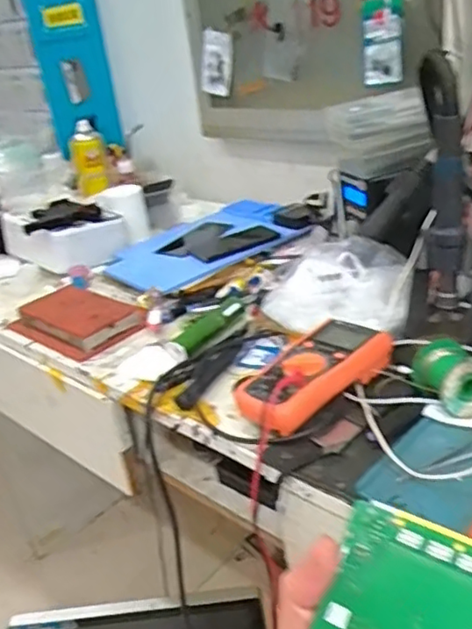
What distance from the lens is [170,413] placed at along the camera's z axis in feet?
2.399

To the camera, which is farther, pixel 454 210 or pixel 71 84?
pixel 71 84

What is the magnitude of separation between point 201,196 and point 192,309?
60.0 cm

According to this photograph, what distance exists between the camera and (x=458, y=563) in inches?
10.53

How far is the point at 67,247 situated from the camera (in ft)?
3.833

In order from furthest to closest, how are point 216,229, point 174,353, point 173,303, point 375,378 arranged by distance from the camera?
point 216,229 → point 173,303 → point 174,353 → point 375,378

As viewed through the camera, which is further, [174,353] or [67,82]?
[67,82]

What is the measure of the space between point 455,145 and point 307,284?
28.6cm

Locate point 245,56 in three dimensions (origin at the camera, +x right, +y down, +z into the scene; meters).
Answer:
(0.019, -0.528, 1.288)

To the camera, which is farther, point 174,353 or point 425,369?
point 174,353

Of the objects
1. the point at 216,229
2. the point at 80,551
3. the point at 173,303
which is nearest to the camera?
the point at 173,303

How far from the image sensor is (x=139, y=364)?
82.6 centimetres

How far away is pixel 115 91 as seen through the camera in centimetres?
173.3

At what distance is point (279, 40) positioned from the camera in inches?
46.83

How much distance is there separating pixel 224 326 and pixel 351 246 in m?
0.211

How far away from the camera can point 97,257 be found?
4.022 feet

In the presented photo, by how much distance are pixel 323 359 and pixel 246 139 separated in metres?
0.842

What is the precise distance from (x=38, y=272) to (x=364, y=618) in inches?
40.75

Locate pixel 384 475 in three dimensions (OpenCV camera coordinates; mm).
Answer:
(135, 147, 560)

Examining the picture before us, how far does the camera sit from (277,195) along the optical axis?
1443mm

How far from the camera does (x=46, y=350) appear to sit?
2.970 ft

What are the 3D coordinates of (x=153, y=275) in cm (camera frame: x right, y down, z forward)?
(-14.6, -6.9, 112.1)

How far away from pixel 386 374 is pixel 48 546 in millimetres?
1175
